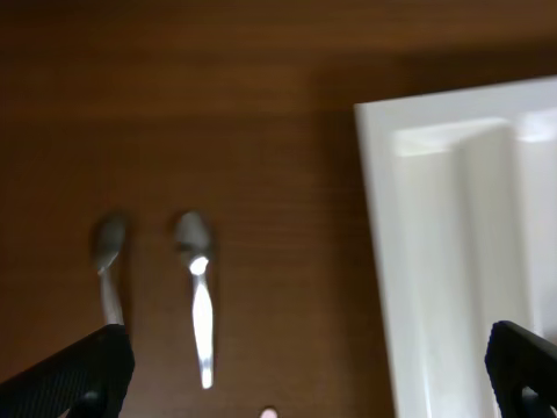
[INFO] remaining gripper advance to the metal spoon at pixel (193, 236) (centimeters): 18.3
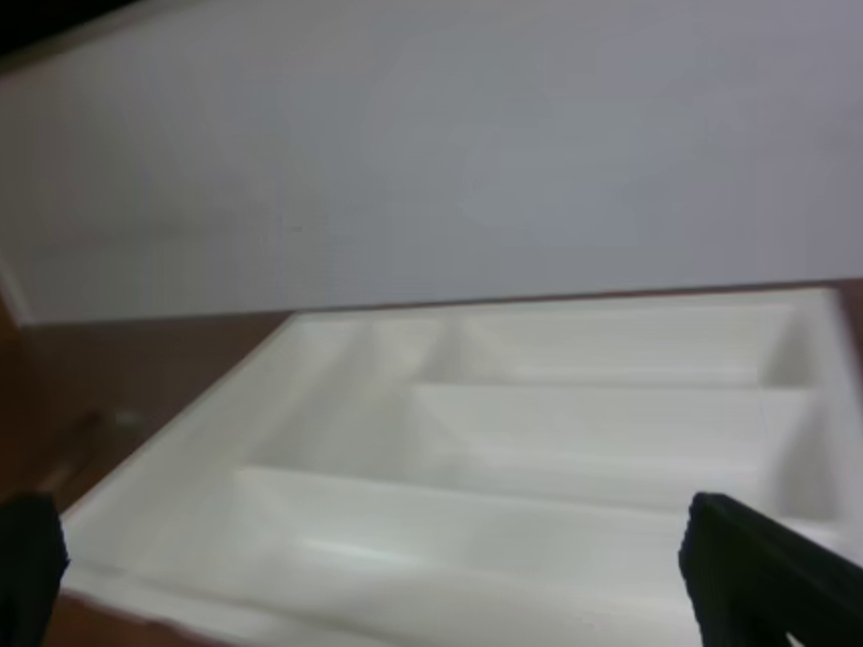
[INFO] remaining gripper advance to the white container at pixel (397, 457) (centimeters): 27.9
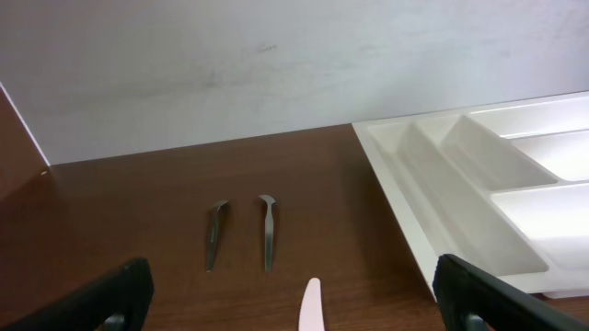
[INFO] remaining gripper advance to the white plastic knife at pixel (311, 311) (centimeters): 11.2
